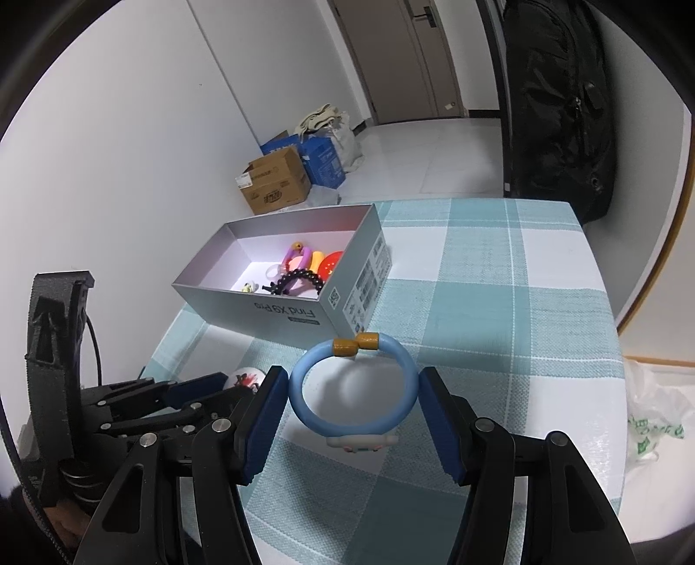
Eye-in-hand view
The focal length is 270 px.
Prompt: From where this photo was taken, how far away is point (476, 153) (cm)?
Response: Approx. 124.3cm.

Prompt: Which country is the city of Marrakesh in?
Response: Marrakesh is in Morocco.

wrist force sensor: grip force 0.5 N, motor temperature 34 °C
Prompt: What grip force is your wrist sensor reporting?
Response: 0.5 N

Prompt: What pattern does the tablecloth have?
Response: Blue-green and white checks

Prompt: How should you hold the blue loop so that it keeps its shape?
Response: Gently, without squeezing hard

Prompt: Which is nearest the camera out of point (362, 321) and point (298, 202)?
Response: Point (362, 321).

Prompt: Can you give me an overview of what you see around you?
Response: I'm at a table covered with a cloth, with a blue loop between two dark fingers in front of me. An open box on the table holds some small colourful items. Behind it there are more boxes on the floor, a closed door and a black bag.

